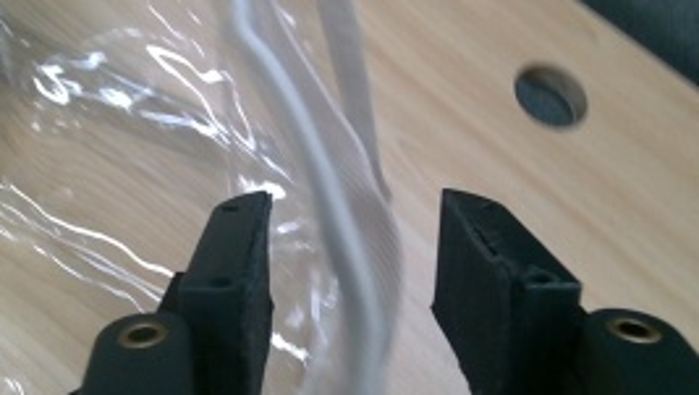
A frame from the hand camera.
Prompt: What distance is the surface at (24,132) from the camera at? [centimetres] Just the number.
Response: 28.2

Prompt: Depth-wise, which is further back, the surface at (200,37) or the surface at (506,333)?
Response: surface at (200,37)

Prompt: what is distance of the surface at (454,90) to the camera
[centimetres] Just the number.
Response: 35.4

